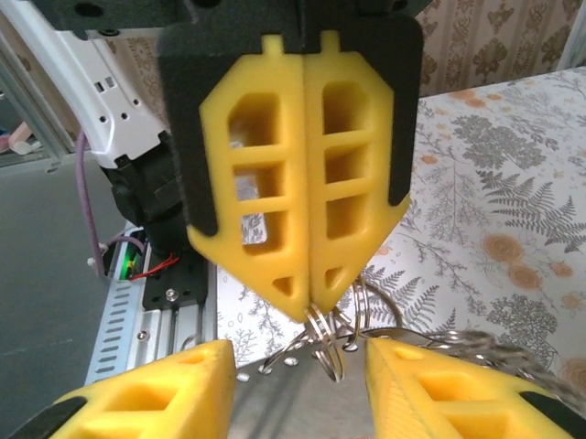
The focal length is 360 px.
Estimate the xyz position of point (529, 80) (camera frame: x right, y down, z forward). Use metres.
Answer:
(0.428, -0.253, 0.647)

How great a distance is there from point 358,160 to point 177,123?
0.130 feet

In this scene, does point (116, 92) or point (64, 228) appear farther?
point (64, 228)

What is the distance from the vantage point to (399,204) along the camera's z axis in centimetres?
8.5

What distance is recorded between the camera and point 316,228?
0.080 metres

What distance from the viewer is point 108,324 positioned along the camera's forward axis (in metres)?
0.389

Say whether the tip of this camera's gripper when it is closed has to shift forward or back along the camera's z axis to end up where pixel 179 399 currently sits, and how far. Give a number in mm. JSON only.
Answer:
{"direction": "back", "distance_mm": 29}

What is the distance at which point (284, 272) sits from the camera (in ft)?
0.267

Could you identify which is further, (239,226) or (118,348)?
(118,348)

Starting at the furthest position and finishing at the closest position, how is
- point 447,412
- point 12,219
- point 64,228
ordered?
point 12,219 → point 64,228 → point 447,412

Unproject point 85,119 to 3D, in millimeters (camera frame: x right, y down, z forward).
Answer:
(-189, -90, 319)

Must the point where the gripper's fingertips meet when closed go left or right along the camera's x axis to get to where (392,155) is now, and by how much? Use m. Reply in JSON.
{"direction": "right", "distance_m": 0.020}

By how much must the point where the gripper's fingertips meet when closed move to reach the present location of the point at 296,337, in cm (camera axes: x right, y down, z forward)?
(-0.1, 7.6, 24.2)

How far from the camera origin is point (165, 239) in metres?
0.414

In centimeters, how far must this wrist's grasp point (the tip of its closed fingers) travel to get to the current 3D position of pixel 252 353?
27.1

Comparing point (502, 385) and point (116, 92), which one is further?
point (116, 92)

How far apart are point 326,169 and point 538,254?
15.39 inches

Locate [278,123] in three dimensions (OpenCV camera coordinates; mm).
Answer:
(-3, -19, 70)

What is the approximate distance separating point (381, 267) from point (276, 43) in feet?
1.171

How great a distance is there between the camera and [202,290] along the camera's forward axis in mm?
396

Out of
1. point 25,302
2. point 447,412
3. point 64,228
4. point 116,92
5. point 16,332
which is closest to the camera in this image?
point 447,412

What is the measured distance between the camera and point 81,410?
2.39 inches

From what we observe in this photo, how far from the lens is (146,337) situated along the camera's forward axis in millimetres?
369

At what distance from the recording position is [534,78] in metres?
0.650

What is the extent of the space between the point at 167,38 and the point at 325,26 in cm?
2.8

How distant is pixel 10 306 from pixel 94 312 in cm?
11.6
